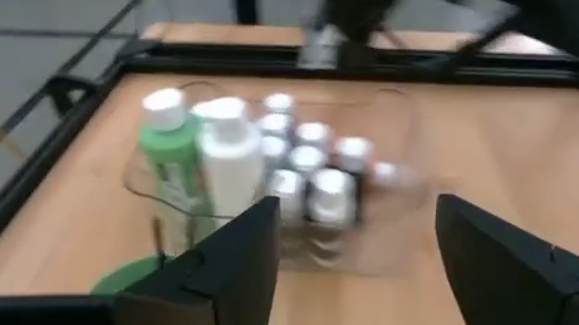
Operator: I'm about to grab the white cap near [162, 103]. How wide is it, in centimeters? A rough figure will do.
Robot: 3
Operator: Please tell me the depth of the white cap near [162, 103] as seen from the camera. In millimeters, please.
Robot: 302
